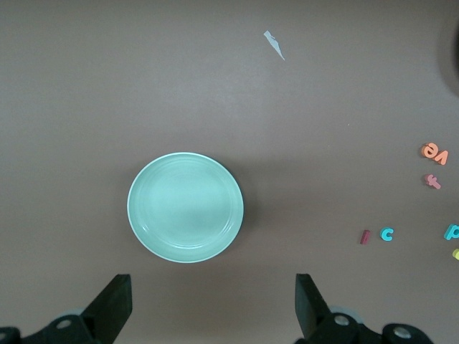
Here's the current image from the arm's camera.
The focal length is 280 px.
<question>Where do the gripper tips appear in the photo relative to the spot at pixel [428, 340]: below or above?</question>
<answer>above</answer>
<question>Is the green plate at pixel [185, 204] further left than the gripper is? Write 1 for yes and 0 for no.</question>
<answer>1</answer>
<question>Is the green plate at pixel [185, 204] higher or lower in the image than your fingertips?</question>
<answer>higher</answer>
